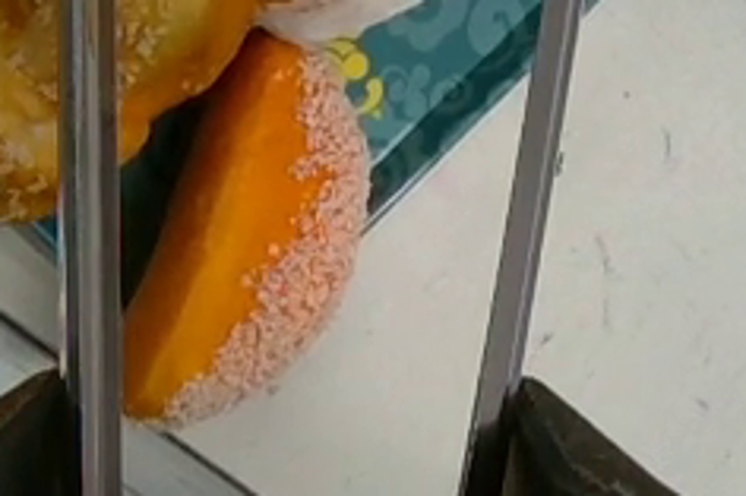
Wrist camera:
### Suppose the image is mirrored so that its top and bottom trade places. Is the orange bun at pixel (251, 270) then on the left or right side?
Left.

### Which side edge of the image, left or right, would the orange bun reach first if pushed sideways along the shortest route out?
Left.

